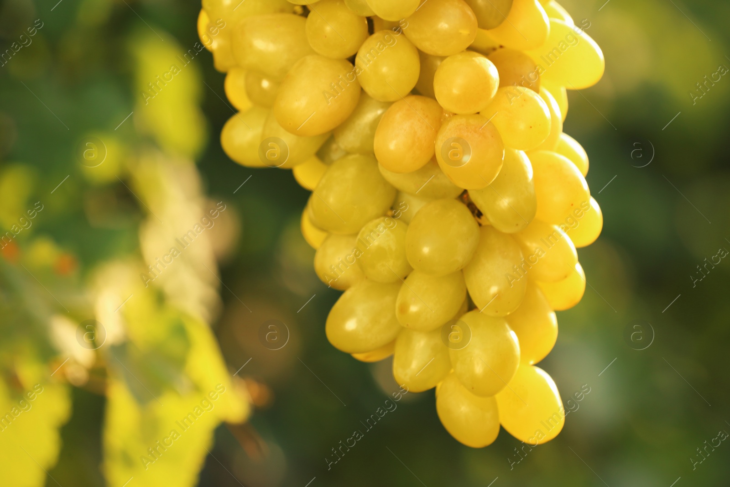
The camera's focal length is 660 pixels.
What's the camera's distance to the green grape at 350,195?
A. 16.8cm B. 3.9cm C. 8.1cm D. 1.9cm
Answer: A. 16.8cm
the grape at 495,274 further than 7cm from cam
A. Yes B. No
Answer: A. Yes
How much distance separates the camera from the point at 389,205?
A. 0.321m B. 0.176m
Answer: B. 0.176m
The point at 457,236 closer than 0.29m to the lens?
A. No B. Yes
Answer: B. Yes
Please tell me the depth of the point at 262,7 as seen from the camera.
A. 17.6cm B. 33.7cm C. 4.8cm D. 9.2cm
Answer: A. 17.6cm
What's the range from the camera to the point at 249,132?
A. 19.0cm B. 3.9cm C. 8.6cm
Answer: A. 19.0cm
